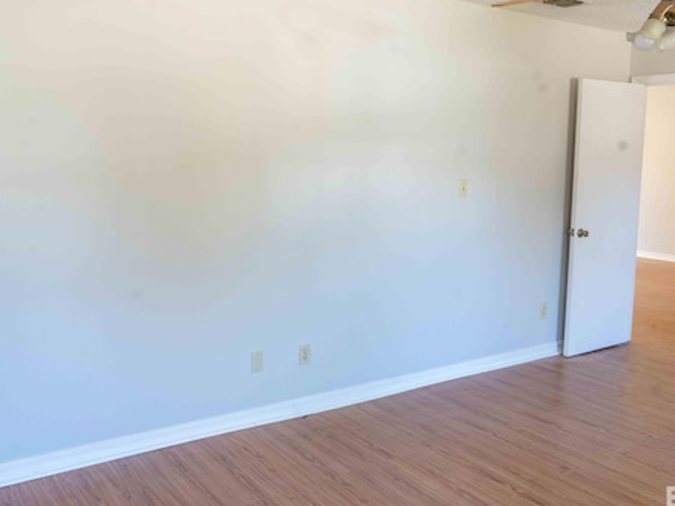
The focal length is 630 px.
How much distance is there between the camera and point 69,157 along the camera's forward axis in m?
2.74

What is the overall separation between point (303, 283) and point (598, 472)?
172 cm

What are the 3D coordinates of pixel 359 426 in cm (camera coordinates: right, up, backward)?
(11, -96, -359)

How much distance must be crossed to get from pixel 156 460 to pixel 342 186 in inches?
69.6

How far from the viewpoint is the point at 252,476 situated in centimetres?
299

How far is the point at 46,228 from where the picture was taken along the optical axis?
2725mm

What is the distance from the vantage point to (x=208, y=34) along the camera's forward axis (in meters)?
3.05

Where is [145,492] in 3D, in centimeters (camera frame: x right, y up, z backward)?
(-85, -106, -279)

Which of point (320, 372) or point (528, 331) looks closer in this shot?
point (320, 372)

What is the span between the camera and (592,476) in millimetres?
3173

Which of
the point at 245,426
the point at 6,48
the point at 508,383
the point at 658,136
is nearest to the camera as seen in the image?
the point at 6,48

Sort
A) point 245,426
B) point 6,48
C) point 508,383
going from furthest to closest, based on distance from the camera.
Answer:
point 508,383 → point 245,426 → point 6,48

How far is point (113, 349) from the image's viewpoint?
9.81ft

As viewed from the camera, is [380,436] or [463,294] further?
[463,294]

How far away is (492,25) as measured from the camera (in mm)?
4228

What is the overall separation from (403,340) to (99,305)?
6.46ft

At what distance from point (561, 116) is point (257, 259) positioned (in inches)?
106

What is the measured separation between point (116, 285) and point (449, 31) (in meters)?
2.57

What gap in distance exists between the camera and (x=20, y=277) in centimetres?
269

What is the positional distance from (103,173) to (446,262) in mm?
2318

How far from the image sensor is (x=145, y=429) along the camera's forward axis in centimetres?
315

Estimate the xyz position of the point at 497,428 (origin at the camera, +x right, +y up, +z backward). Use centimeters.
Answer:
(87, -96, -365)

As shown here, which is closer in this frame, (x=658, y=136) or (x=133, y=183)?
(x=133, y=183)
